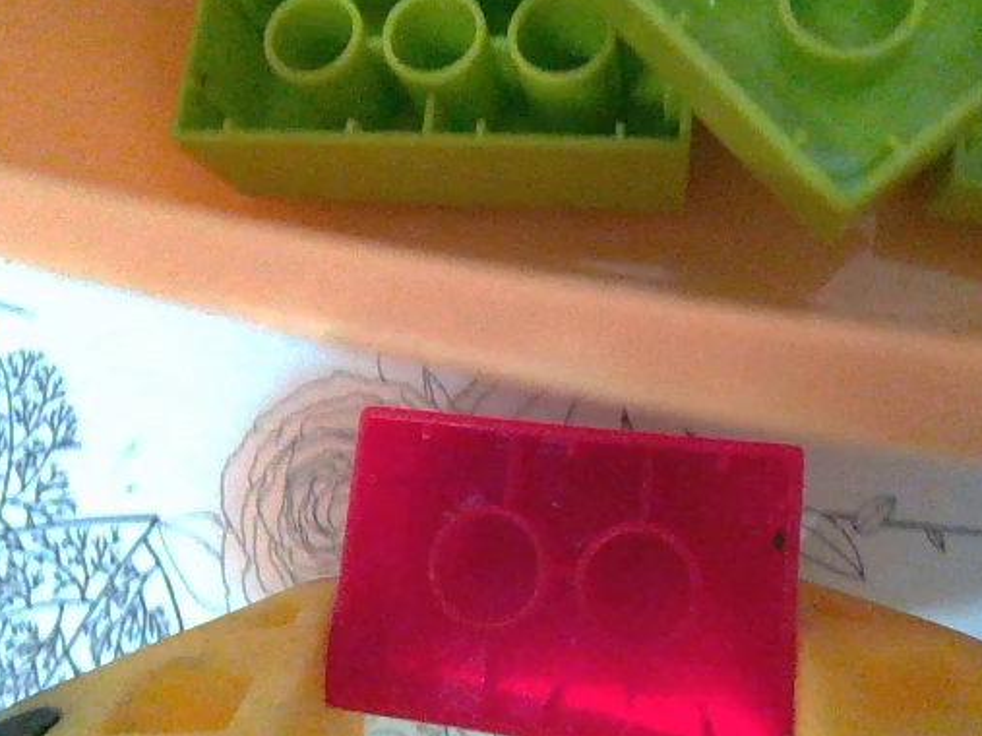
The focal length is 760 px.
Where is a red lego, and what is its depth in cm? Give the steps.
Location: (583, 587)
Edge pixels: (343, 571), (794, 614)
Span in the image = √((794 - 343)² + (614 - 571)²) = 453 px
Real span ≈ 4.7 cm
Depth = focal length × real span / span in the image = 760 × 4.7 / 453 = 7.9 cm
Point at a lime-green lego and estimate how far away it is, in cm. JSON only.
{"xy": [382, 59], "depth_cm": 9.9}
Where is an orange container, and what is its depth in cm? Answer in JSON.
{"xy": [587, 316], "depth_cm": 4.0}
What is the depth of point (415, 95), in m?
0.096
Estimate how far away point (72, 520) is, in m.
0.111
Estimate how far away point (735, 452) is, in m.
0.077
